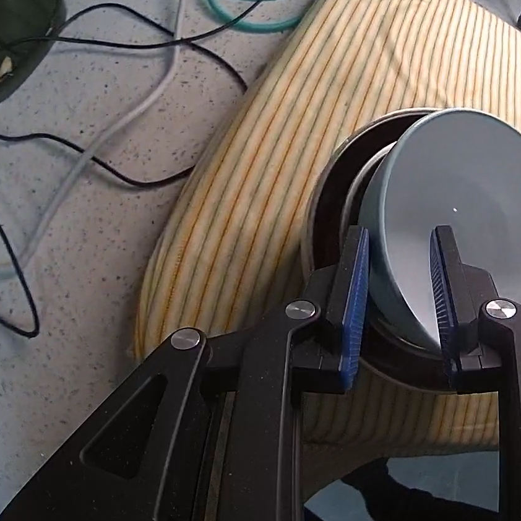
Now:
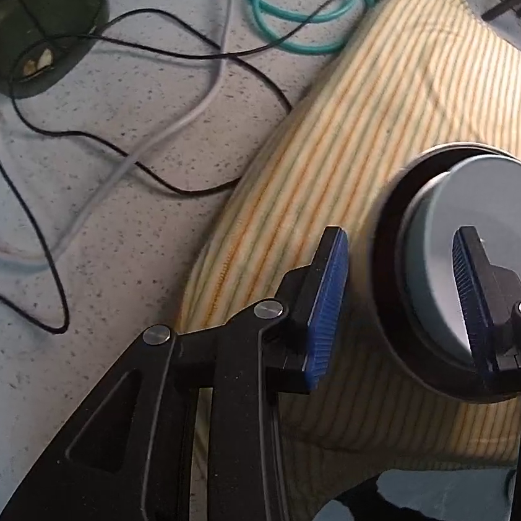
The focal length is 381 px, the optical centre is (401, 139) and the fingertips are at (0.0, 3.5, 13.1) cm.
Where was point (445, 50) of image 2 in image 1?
[408, 16]
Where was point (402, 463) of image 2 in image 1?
[390, 452]
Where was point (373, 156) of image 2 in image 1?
[330, 131]
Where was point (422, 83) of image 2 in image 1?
[382, 51]
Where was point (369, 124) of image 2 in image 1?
[325, 98]
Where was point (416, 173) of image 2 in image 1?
[368, 142]
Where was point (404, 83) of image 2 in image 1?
[363, 53]
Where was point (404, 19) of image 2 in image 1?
out of view
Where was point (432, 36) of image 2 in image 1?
[393, 3]
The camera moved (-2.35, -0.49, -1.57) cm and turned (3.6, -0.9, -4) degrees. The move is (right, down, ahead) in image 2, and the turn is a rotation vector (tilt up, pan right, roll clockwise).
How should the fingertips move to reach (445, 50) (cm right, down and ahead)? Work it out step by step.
In image 1: (408, 16)
Lens distortion: small
With the camera's turn undone = (408, 16) rotated by (-3.6, 0.9, 4) degrees = (421, 43)
Parallax in x = 421 − 445 = -24 px
Pixels from centre = 421 − 401 = 20 px
Depth = (focal length × move right − pixels from centre × move ahead) / parallax = (381 × (-2.35) − 20 × (-1.57)) / (-24) = (-895.35 − (-31.4)) / (-24) = -863.95 / (-24) = 36.0 cm
Right of the camera ≈ 4.3 cm
Down from the camera ≈ -8.6 cm
From the fingertips = (right, down, depth) − fingertips = (4.3, -8.6, 36.0) − (0.0, 3.5, 13.1) = (4.3, -12.1, 22.9) cm
Would closing now pinch that exact spot? no
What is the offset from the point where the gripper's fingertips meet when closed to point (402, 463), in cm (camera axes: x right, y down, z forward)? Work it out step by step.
In image 1: (390, 452)
Lens distortion: too large to triangulate
Depth ≈ 18.4 cm
Right of the camera ≈ 0.0 cm
Down from the camera ≈ 21.5 cm
From the fingertips = (right, down, depth) − fingertips = (0.0, 21.5, 18.4) − (0.0, 3.5, 13.1) = (0.0, 18.0, 5.3) cm
Would closing now pinch that exact spot? no
